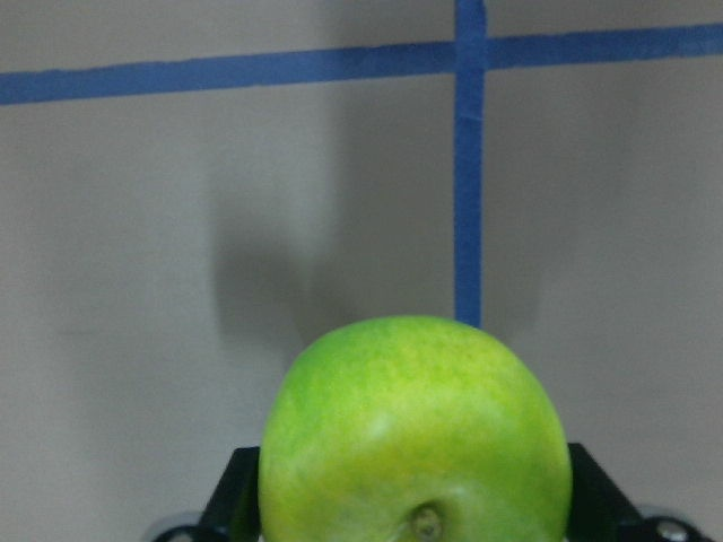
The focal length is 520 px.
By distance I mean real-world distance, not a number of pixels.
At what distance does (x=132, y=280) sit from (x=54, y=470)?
0.281 feet

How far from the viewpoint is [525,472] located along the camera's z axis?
125 millimetres

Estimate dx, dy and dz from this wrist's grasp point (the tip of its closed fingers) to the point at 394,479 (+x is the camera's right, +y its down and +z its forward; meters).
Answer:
(-0.005, -0.009, -0.038)

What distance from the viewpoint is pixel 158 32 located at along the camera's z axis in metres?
0.167

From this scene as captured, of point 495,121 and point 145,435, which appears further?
point 145,435

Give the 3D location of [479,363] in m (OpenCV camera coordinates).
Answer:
(0.030, 0.023, 0.136)

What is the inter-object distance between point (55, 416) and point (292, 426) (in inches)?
4.80

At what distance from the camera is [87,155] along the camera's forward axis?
0.578 feet

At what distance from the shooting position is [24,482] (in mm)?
205

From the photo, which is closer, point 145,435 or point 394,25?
point 394,25

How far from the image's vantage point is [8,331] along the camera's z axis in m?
0.190

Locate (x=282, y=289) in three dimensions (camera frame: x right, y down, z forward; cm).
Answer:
(-3.0, 0.6, 19.1)

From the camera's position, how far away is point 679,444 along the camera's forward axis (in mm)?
215

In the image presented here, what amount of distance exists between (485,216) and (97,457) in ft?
0.574

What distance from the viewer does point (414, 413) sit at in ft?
0.406

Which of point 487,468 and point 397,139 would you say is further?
point 397,139

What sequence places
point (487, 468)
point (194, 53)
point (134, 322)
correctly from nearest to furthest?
point (487, 468) → point (194, 53) → point (134, 322)

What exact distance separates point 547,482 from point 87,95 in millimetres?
180

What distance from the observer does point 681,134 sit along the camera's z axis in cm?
18.4

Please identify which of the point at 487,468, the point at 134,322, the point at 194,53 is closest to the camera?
the point at 487,468

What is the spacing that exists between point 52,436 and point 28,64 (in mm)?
135

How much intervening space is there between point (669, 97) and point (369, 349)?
0.139m

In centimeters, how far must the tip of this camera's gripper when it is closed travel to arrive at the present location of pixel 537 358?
7.3

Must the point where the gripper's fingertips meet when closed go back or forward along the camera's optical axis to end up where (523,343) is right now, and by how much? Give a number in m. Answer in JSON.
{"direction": "forward", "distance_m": 0.040}

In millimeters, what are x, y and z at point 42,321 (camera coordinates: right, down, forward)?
(-117, 17, 190)

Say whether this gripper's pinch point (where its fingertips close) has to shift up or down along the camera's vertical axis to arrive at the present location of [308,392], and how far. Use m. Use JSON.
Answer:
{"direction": "up", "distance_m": 0.027}

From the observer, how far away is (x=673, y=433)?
0.700 feet
